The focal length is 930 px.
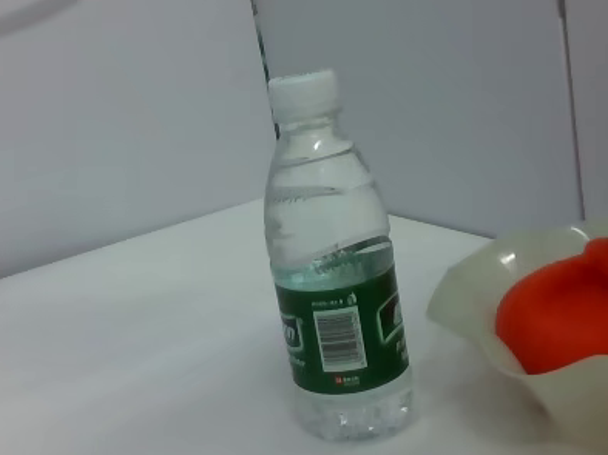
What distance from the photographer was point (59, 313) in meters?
0.732

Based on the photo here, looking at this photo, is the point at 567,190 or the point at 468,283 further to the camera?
the point at 567,190

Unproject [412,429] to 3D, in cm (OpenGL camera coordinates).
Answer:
(5.4, -10.1, -46.8)

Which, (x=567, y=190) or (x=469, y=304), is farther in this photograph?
(x=567, y=190)

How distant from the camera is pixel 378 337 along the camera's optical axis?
1.454ft

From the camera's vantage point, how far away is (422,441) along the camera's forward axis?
456mm

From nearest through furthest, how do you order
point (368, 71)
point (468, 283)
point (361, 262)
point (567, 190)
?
point (361, 262)
point (468, 283)
point (567, 190)
point (368, 71)

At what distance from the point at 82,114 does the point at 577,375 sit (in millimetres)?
603

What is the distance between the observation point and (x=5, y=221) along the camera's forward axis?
0.849 meters

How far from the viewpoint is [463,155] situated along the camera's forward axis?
0.720 meters

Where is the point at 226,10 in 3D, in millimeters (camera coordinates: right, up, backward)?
(-76, 214, -914)

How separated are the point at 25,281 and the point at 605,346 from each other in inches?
21.82

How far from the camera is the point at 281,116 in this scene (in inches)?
16.96

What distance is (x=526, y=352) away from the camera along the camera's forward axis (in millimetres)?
449

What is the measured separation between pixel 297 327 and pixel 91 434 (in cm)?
15.3

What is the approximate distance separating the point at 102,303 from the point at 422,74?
31.0cm

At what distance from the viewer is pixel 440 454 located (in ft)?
1.451

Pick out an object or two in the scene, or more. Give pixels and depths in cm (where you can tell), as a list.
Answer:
- clear bottle [337, 276]
- orange [591, 315]: 44.3 cm
